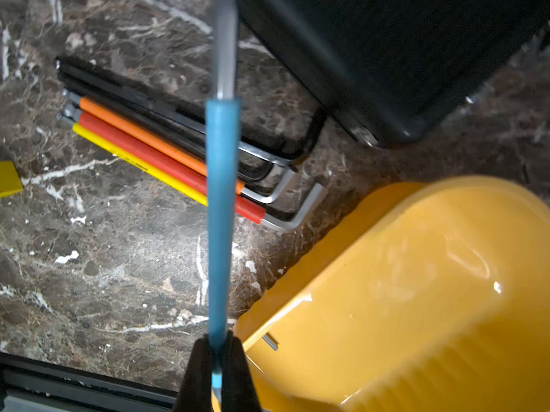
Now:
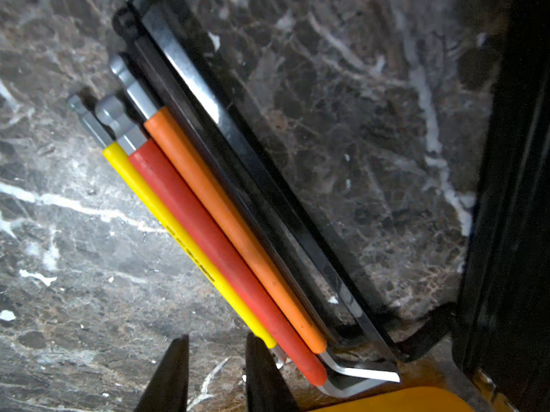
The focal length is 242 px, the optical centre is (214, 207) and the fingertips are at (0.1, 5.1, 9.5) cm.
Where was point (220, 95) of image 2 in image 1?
[104, 79]
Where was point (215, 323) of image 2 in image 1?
[174, 209]
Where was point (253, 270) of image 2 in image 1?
[160, 150]
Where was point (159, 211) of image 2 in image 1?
[104, 143]
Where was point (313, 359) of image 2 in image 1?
[241, 200]
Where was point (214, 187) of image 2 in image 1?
[120, 117]
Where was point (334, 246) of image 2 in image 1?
[201, 115]
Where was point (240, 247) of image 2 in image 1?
[146, 140]
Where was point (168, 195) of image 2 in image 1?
[103, 132]
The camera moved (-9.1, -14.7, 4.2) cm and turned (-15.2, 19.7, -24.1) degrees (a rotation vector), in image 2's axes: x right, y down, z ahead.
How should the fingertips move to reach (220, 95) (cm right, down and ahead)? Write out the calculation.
In image 1: (104, 79)
Lens distortion: small
Without the rotation = (104, 79) rotated by (15.2, -19.7, 24.1) degrees = (53, -149)
Disparity in y = -149 - 95 = -244 px
Pixels from centre = -149 - 207 = -356 px
Depth = (focal length * move down - pixels from centre * move ahead) / disparity = (242 * (-14.7) - (-356) * 4.2) / (-244) = (-3557.4 - (-1495.2)) / (-244) = -2062.2 / (-244) = 8.5 cm
Right of the camera: about 0.2 cm
Down from the camera: about -3.7 cm
From the fingertips = (right, down, depth) - fingertips = (0.2, -3.7, 8.5) - (0.1, 5.1, 9.5) = (0.1, -8.8, -1.0) cm
Between the fingers? no
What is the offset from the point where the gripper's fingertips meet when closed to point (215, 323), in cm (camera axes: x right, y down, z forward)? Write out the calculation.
In image 1: (174, 209)
Lens distortion: small
Without the rotation = (174, 209) rotated by (15.2, -19.7, 24.1) degrees = (96, 101)
Disparity in y = 101 - 323 = -222 px
Pixels from centre = 101 - 207 = -106 px
Depth = (focal length * move down - pixels from centre * move ahead) / disparity = (242 * (-14.7) - (-106) * 4.2) / (-222) = (-3557.4 - (-445.2)) / (-222) = -3112.2 / (-222) = 14.0 cm
Right of the camera: about 0.1 cm
Down from the camera: about 6.3 cm
From the fingertips = (right, down, depth) - fingertips = (0.1, 6.3, 14.0) - (0.1, 5.1, 9.5) = (0.0, 1.2, 4.5) cm
Between the fingers? no
